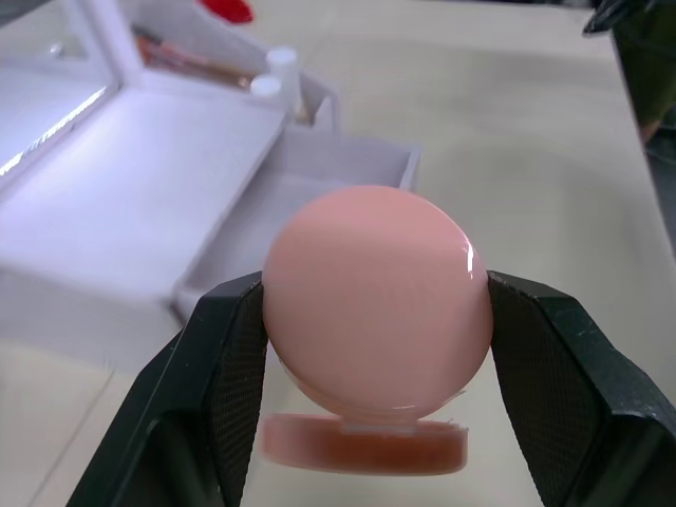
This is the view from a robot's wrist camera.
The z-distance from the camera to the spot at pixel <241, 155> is 10.5 in.
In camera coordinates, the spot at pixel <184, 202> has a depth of 9.6 in.
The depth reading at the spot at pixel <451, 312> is 3.5 in.
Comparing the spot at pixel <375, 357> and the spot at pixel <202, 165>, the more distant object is the spot at pixel <202, 165>.
